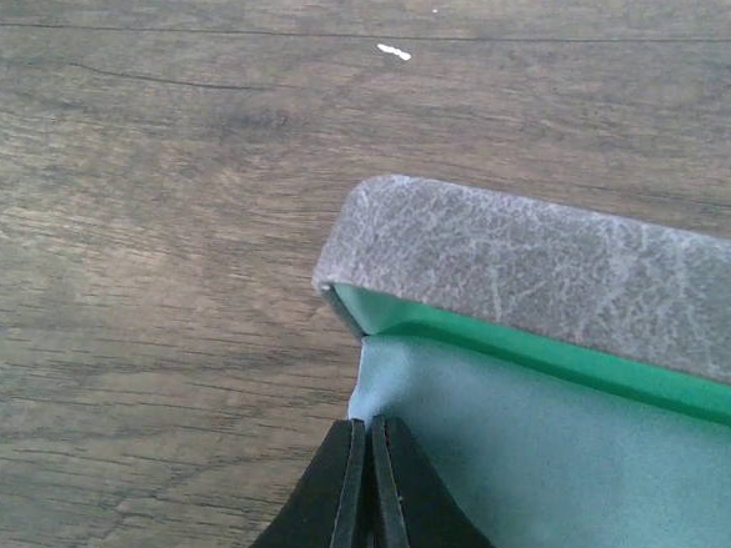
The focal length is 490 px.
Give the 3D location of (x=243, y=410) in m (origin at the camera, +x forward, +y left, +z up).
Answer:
(0.134, 0.034, -0.037)

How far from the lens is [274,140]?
17.7cm

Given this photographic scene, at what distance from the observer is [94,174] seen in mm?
179

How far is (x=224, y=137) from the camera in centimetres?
18.0

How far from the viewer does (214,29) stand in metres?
0.210

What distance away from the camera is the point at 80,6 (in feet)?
0.747

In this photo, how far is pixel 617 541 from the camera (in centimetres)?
9.8

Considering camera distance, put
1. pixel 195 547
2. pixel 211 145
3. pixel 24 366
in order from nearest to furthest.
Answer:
pixel 195 547 < pixel 24 366 < pixel 211 145

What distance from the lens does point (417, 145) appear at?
0.170 meters

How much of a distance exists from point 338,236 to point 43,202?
0.528 feet

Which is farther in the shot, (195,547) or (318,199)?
(318,199)

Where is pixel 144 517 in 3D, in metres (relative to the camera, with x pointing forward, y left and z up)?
(0.124, 0.056, -0.062)

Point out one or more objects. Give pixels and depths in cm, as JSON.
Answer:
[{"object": "pale blue cloth", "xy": [561, 478], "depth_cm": 10.0}, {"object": "open grey case", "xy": [549, 266], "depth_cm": 5.5}]

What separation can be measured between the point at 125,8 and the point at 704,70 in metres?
0.244

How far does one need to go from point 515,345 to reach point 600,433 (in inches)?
1.09

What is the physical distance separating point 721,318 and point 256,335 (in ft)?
0.383

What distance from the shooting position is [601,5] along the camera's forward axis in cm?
19.4

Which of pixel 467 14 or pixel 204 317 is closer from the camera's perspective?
pixel 204 317
